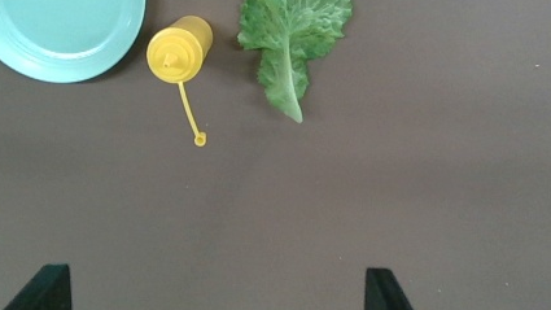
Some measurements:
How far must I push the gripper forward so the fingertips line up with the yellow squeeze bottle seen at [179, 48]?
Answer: 26.2 cm
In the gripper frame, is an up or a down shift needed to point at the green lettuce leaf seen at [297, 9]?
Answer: up
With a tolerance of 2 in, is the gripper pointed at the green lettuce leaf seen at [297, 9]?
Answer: no
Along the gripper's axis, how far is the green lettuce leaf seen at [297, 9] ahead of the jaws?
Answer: 38.8 cm
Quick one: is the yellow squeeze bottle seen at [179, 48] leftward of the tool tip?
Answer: yes
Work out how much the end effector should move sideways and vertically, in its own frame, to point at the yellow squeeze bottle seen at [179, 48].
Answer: left 5.0 cm and up 7.0 cm
